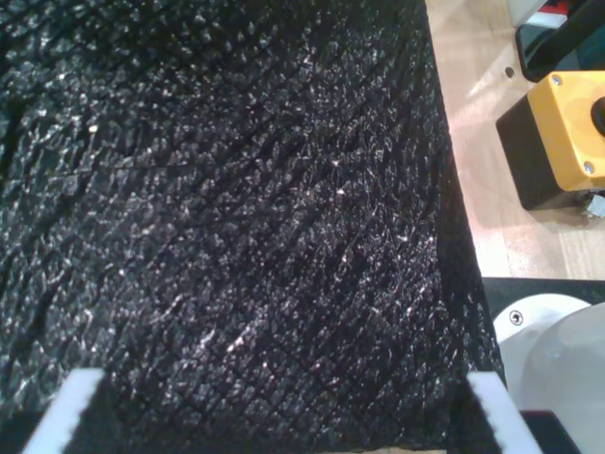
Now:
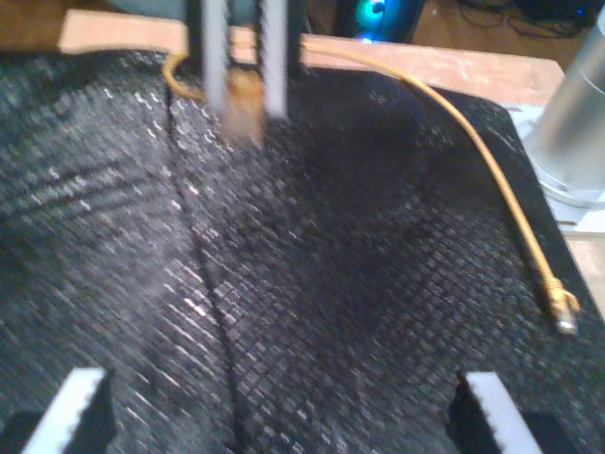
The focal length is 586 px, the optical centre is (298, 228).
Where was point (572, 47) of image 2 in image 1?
out of view
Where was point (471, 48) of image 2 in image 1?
out of view
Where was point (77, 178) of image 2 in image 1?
out of view
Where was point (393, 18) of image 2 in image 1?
out of view
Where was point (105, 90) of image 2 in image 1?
out of view
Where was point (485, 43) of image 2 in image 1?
out of view
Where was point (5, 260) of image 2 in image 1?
out of view
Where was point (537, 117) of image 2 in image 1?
out of view
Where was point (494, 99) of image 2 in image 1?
out of view
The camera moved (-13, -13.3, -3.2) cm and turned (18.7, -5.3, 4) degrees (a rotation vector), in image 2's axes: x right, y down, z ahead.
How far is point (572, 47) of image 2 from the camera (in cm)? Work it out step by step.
Same point in image 1: out of view, so can't triangulate
Depth by eye ≈ 201.5 cm
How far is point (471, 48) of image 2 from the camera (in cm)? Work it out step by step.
Same point in image 1: out of view, so can't triangulate
Depth by eye ≈ 190.2 cm
